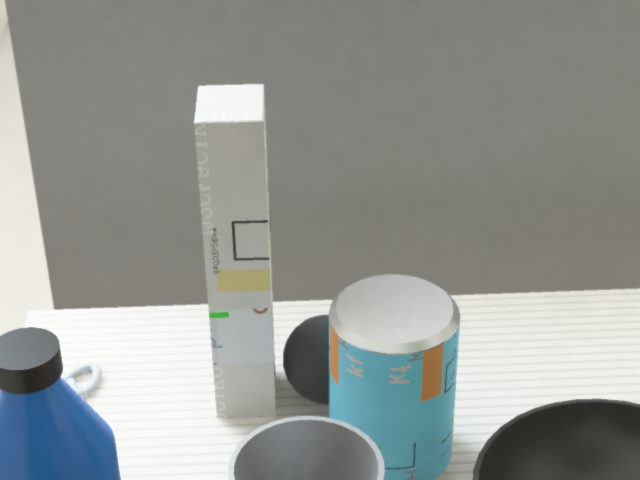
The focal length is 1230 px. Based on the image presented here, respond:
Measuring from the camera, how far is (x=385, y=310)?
0.688 metres

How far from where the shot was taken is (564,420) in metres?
0.717

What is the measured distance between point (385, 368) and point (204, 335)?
218 mm

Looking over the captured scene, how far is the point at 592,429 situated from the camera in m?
0.719

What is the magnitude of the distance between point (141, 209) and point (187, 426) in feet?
0.866

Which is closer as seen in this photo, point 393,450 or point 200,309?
point 393,450

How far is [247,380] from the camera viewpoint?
2.503 feet

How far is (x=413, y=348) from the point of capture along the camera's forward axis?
663mm

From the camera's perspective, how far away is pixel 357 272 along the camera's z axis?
1031mm

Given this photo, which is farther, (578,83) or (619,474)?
(578,83)

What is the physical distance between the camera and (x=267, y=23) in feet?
2.975

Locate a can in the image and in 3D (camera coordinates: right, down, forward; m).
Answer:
[397, 370], at (0.042, 0.071, 0.668)

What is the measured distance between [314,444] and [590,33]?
1.401ft

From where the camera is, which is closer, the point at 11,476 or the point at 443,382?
the point at 11,476

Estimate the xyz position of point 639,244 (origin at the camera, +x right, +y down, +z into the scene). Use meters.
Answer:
(0.267, 0.004, 1.028)

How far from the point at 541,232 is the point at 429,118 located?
146 millimetres

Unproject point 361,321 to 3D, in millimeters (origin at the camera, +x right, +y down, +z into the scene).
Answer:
(23, 45, 680)

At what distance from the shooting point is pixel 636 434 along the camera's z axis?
71.5 cm
